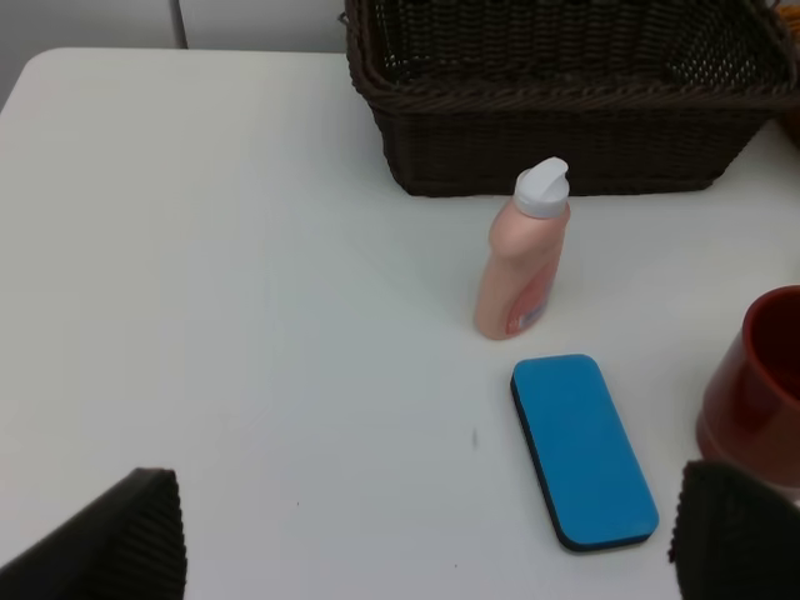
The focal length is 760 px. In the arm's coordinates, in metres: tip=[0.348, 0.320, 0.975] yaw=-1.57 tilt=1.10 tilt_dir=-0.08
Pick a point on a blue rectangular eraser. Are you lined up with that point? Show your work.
Blue rectangular eraser: at (584, 448)
Going straight down, the gripper lands: below the picture
Offset right in the picture: about 0.132 m
Offset up in the picture: about 0.149 m
Picture right, in the arm's axes = (cos(yaw), sin(yaw)) = (cos(-1.57), sin(-1.57)) = (0.001, -1.000)
Picture up, in the arm's axes = (-sin(yaw), cos(yaw)) = (1.000, 0.001)
Move = offset right * picture right + offset up * picture up = 0.132 * (0.001, -1.000) + 0.149 * (1.000, 0.001) = (0.149, -0.132) m
New position = tip + move = (0.348, 0.320) + (0.149, -0.132) = (0.497, 0.188) m
Length of the move = sqrt(0.149^2 + (-0.132)^2) = 0.199 m
Lined up (within 0.02 m)? 0.199 >= 0.02, so no
